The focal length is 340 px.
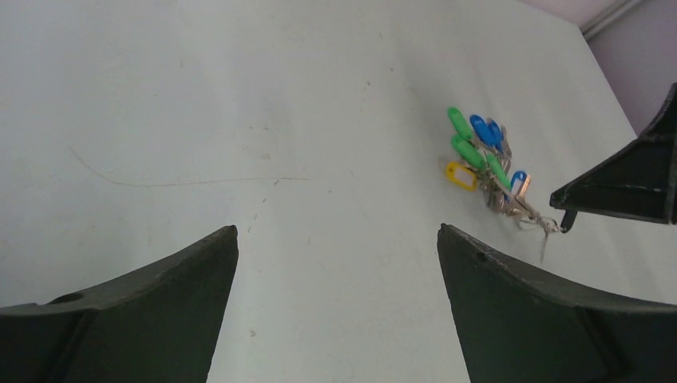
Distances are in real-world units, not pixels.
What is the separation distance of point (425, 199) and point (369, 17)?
0.792 ft

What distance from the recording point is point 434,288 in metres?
0.307

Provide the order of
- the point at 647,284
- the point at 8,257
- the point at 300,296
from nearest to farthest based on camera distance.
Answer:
the point at 8,257 < the point at 300,296 < the point at 647,284

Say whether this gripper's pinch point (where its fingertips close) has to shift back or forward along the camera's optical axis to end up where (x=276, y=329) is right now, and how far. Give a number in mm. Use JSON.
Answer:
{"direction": "forward", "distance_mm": 85}

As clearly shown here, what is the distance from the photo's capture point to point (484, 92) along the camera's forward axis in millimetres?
473

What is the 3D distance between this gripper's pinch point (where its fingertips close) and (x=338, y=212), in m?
0.143

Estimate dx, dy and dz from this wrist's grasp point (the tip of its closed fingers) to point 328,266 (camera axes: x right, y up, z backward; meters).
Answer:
(-0.008, -0.039, -0.120)

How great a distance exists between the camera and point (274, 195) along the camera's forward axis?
27.2 cm

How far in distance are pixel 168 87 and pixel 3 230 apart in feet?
0.458

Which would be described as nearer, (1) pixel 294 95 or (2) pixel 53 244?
(2) pixel 53 244

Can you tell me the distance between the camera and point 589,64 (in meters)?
0.698

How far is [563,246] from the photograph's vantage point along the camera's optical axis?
0.419m

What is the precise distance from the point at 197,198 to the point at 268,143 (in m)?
0.076

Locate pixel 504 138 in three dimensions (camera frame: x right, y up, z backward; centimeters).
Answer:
(21.0, 6.9, -44.0)

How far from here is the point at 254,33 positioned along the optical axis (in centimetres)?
32.7

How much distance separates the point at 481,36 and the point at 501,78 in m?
0.079

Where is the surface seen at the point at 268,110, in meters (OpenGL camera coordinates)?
(-0.063, 0.072, -0.301)

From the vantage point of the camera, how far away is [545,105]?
54.1cm

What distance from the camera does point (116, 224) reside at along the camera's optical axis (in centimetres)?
21.6

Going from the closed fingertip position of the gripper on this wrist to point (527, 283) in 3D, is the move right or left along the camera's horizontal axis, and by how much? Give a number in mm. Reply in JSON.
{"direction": "right", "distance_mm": 47}

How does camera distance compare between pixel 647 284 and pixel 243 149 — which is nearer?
pixel 243 149

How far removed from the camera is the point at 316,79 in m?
0.341

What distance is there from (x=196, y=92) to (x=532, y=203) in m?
0.394

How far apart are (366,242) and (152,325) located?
222 millimetres

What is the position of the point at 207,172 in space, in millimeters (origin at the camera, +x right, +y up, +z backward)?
(-99, 14, -255)

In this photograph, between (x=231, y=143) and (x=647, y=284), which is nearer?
(x=231, y=143)

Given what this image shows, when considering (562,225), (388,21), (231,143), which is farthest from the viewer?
(388,21)
